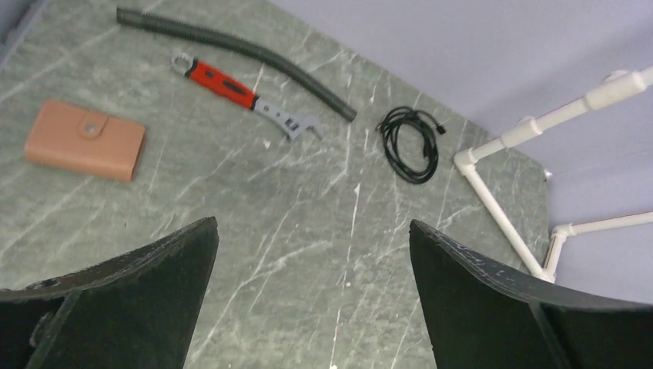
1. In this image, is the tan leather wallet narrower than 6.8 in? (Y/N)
Y
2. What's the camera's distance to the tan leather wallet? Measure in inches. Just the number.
14.9
